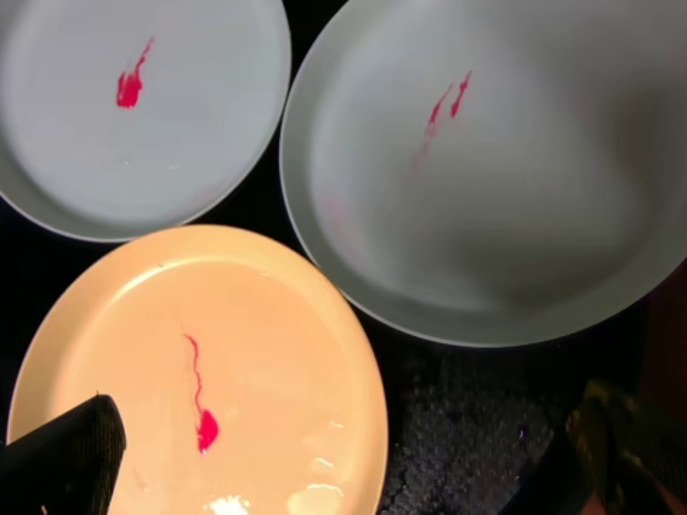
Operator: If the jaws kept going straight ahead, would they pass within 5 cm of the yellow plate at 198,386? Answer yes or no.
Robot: No
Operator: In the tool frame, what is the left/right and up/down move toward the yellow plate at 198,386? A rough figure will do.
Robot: Go 7 cm to the left and 8 cm down.
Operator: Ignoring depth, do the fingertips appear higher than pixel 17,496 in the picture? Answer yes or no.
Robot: Yes.
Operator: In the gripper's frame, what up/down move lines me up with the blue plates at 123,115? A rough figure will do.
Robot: The gripper's vertical error to the blue plates at 123,115, expressed in its own frame, is 4 cm up.
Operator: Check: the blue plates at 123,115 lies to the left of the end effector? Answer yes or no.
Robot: Yes
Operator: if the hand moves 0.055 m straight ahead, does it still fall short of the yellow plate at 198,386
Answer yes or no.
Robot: Yes
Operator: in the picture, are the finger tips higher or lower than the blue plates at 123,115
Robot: The finger tips are lower in the picture.
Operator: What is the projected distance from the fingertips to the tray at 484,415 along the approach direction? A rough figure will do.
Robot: About 8 cm, forward only.
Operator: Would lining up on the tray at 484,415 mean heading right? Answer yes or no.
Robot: Yes
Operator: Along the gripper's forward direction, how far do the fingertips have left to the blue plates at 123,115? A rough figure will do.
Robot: 19 cm along the approach axis.
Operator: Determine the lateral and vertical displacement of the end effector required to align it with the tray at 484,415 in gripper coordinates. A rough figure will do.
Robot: To center the tray at 484,415 on the tool axis, the gripper moves 6 cm to the right and 8 cm down.
